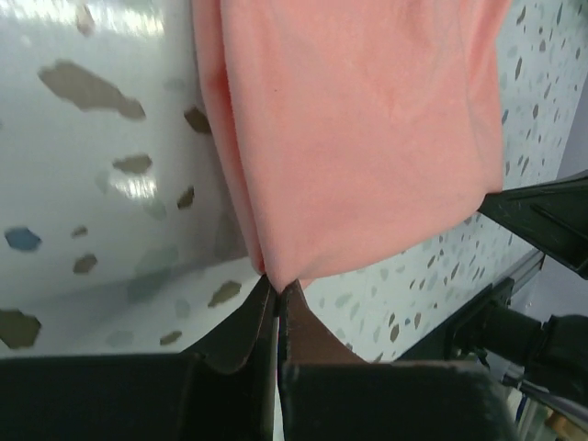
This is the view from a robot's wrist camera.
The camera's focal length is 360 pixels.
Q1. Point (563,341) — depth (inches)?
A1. 15.4 inches

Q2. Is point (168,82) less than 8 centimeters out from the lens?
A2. Nope

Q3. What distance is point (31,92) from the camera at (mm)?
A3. 104 millimeters

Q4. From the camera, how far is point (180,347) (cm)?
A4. 16.7 centimeters

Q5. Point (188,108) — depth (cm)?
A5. 13.7 centimeters

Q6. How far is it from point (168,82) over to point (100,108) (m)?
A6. 0.026 meters

